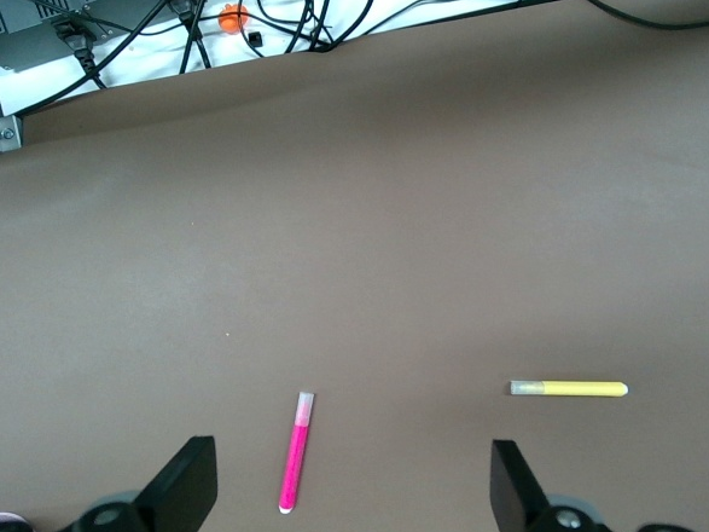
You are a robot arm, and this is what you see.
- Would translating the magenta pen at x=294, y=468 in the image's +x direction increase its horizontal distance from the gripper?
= no
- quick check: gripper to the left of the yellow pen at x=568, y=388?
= yes
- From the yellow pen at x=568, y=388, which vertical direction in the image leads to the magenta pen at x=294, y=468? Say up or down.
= down
